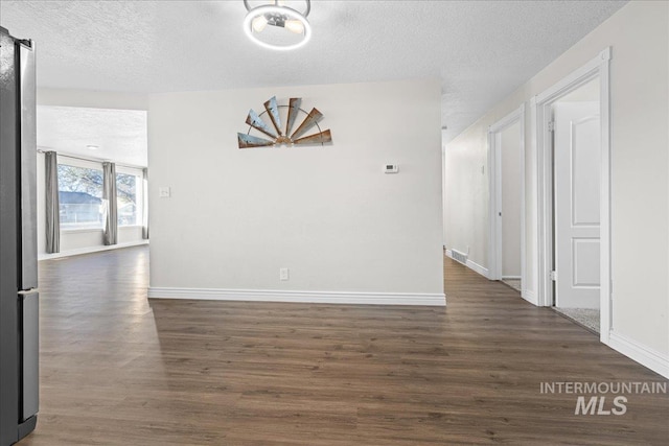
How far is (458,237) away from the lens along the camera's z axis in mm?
6668

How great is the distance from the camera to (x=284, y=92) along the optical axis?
378 cm

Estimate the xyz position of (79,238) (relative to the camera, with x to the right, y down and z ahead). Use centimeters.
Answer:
(-629, 39, 855)

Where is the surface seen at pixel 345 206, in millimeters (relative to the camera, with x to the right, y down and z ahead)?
(118, -180, 3727)

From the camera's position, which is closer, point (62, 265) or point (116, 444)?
point (116, 444)

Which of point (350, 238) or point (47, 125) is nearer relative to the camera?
point (350, 238)

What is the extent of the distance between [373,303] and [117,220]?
899cm

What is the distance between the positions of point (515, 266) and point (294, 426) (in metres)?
4.33

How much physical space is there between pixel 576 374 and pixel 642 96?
1751mm

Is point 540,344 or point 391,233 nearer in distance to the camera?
point 540,344

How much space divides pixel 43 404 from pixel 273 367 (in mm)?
1170

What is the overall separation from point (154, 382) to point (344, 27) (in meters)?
2.69

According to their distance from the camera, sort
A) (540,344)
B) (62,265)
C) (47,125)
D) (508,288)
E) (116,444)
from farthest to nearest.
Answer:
(62,265) > (47,125) > (508,288) > (540,344) > (116,444)

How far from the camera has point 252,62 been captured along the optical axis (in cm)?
318

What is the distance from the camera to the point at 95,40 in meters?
2.77

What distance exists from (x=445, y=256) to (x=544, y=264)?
13.1 ft

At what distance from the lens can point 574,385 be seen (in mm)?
1897

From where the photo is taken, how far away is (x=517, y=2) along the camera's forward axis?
2281 millimetres

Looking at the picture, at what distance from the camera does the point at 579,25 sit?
2549mm

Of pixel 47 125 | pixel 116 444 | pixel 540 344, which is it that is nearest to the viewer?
pixel 116 444

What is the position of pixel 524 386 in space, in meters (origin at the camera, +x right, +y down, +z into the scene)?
(1.03, 0.89, 1.89)

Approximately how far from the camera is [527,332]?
2766 millimetres

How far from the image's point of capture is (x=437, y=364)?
220 centimetres
